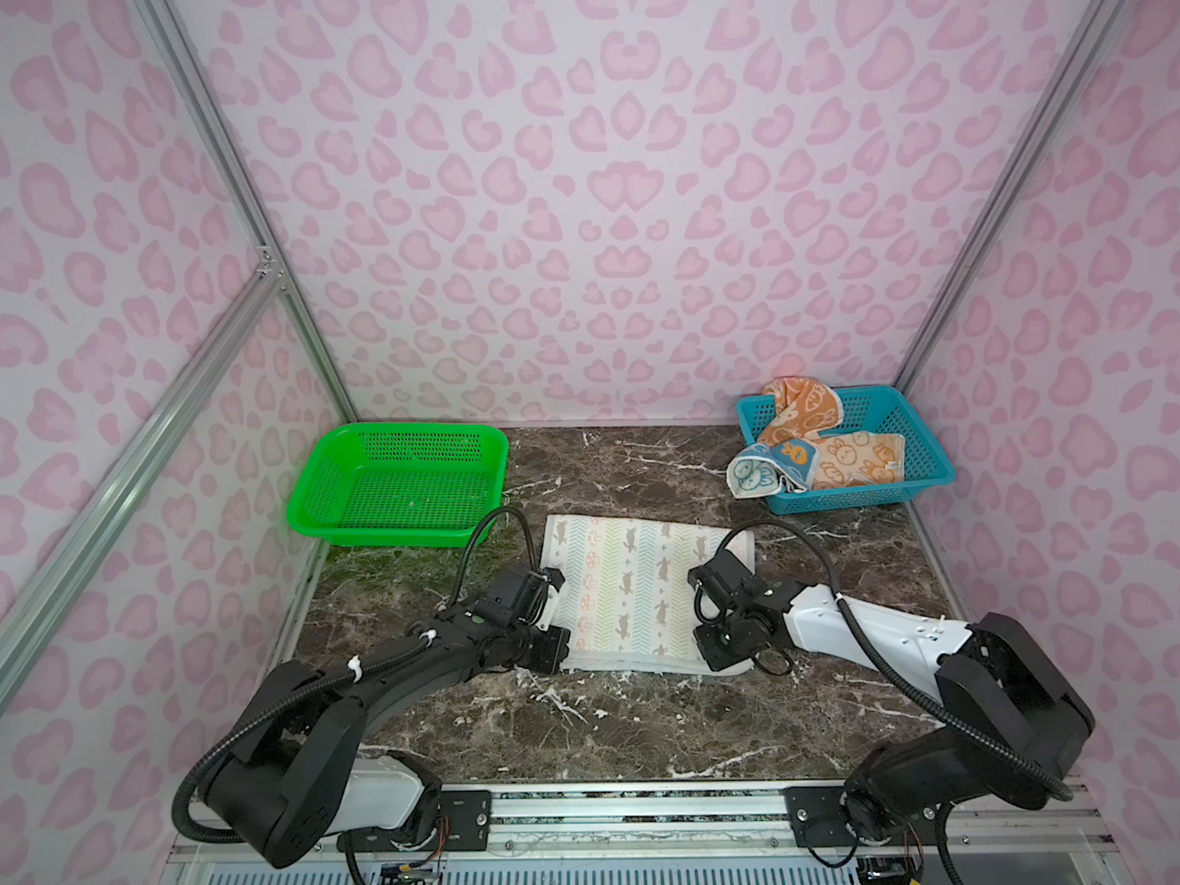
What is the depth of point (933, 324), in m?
1.046
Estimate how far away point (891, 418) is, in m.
1.148
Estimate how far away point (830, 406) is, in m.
1.131
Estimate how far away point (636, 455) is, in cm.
117.3
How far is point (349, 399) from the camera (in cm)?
119.3
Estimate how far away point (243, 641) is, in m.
0.885
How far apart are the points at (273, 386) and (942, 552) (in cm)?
128.2
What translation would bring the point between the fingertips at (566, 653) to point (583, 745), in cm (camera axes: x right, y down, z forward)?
2.8, 11.7, -5.7
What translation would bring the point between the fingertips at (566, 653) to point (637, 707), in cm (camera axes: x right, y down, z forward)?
11.0, 7.5, -2.6
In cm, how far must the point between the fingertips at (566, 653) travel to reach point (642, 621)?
14.2
